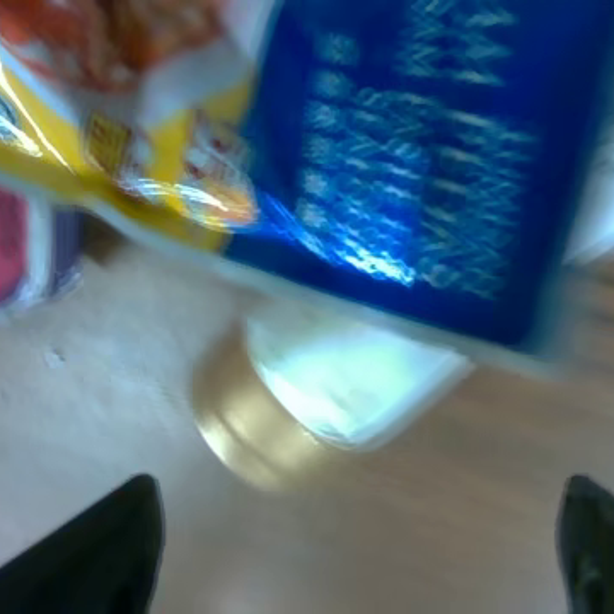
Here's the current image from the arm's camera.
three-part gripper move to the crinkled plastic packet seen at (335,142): Left 3 mm, up 55 mm and forward 40 mm.
